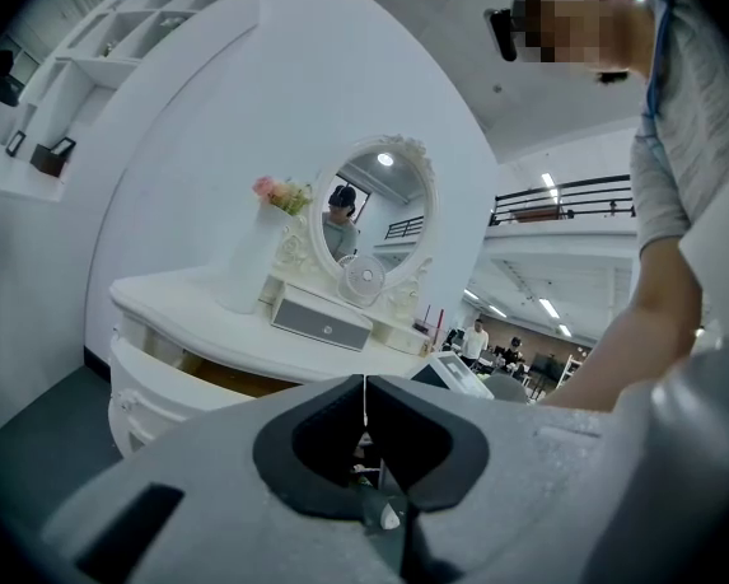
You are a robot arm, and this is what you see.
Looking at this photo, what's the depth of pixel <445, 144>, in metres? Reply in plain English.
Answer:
In this image, the depth of pixel <445, 144> is roughly 0.778 metres.
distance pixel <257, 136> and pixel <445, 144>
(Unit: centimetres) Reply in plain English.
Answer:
From pixel <257, 136> to pixel <445, 144> it is 86.3 centimetres.
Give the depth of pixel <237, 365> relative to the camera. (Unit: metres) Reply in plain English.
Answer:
Relative to the camera, pixel <237, 365> sits at a depth of 0.248 metres.
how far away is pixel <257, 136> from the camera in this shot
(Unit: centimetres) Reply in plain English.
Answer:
The distance between the lens and pixel <257, 136> is 52.4 centimetres.
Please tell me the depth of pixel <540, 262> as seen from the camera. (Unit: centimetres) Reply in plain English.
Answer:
Pixel <540, 262> has a depth from the camera of 246.5 centimetres.
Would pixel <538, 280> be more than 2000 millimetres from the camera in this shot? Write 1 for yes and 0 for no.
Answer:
1
